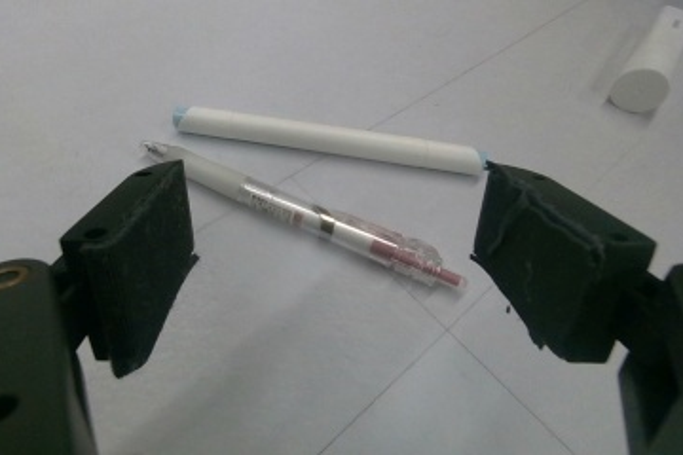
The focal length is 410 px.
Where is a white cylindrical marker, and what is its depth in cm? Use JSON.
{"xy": [640, 88], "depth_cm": 21.3}
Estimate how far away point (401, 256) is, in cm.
15.9
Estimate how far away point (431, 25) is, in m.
0.261
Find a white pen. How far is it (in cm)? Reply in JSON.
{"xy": [406, 254], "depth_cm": 15.9}
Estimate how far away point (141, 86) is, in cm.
21.6
